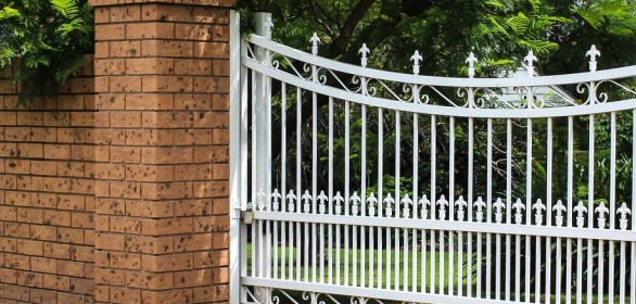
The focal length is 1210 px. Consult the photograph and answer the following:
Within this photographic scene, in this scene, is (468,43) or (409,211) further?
(468,43)

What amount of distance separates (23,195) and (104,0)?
1.86 metres

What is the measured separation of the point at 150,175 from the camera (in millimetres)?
7648

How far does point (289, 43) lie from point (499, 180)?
2.18 m

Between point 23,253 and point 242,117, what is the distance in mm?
2135

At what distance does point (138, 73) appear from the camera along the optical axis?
7.67 m

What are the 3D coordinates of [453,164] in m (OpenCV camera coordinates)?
(0.77, 0.07, 6.83)

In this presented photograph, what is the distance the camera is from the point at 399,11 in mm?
8980

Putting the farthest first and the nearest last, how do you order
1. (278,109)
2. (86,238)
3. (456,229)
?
(278,109), (86,238), (456,229)

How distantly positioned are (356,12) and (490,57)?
3.45ft

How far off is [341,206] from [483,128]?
2468 mm

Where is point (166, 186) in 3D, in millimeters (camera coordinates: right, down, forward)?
(-948, 214, 7667)

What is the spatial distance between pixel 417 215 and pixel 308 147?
4226 mm

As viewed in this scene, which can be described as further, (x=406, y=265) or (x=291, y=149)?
(x=291, y=149)

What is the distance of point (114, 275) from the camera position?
7.96 m

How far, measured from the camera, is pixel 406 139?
406 inches

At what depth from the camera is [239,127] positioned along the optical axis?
7.96m

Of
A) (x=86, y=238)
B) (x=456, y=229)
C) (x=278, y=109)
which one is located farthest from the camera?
(x=278, y=109)

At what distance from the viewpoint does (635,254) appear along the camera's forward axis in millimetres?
6106

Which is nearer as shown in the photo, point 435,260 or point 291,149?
point 435,260

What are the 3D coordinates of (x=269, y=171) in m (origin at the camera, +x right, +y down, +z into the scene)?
(-0.31, 0.12, 7.90)

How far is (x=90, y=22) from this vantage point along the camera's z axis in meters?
8.28

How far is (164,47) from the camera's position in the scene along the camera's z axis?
299 inches
